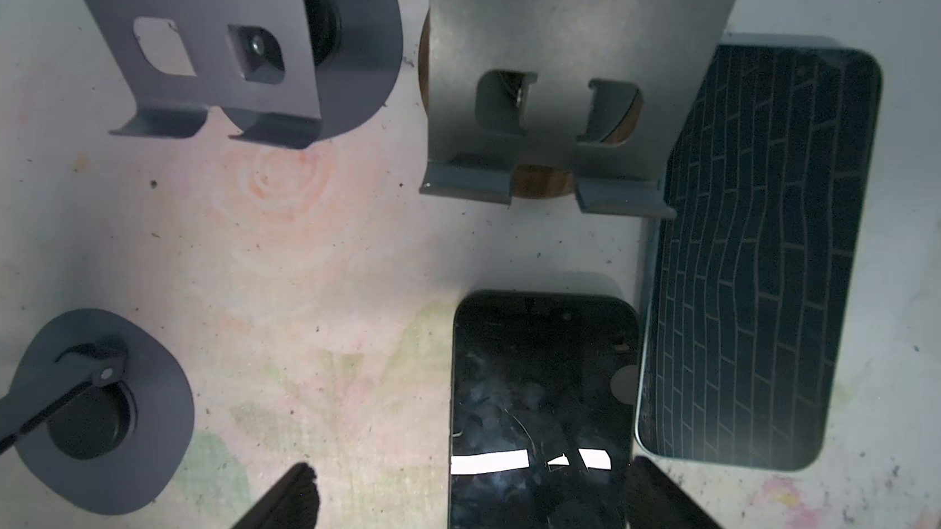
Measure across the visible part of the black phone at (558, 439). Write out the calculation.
Real size ≈ 7.2 cm
Endpoints: (449, 435), (631, 443)
Apparent size = √((631 - 449)² + (443 - 435)²) = 182 px
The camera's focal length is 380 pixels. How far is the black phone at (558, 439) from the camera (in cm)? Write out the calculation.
Depth = focal length × real size / apparent size = 380 × 7.2 / 182 = 15.0 cm
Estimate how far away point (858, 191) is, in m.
0.136
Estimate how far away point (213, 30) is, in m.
0.101
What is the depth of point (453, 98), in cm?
9.9
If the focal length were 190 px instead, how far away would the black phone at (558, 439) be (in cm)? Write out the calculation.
Depth = focal length × real size / apparent size = 190 × 7.2 / 182 = 7.5 cm
